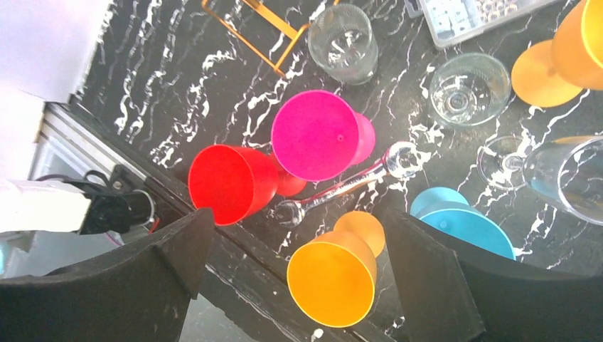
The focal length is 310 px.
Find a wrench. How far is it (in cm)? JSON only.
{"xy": [392, 165], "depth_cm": 41.5}
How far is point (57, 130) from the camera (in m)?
0.642
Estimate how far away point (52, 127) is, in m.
0.646
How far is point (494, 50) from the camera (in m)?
0.369
